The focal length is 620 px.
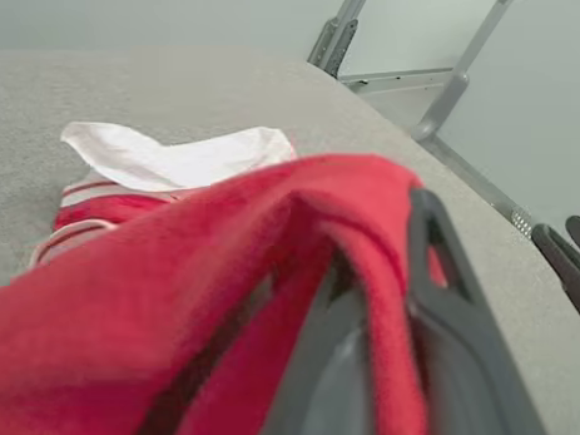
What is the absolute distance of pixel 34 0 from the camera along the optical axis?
823 millimetres

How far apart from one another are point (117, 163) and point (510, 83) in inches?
42.99

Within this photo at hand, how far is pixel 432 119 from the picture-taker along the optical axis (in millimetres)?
1375

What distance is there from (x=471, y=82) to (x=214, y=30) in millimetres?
570

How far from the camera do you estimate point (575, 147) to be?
1.168 m

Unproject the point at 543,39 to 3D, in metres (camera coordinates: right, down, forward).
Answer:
(0.512, -0.358, 1.173)

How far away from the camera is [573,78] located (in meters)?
1.142

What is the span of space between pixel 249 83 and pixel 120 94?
0.148 metres

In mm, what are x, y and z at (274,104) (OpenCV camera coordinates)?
(-15, -104, 584)

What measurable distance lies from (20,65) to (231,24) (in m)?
0.683

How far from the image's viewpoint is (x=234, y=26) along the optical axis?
43.77 inches

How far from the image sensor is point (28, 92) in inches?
17.34

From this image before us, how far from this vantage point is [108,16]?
0.921 metres

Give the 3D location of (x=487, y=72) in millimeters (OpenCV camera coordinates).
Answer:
(424, -310, 1277)

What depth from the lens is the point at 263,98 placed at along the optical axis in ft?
1.906

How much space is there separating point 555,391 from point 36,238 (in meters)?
0.351

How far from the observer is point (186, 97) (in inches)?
20.58
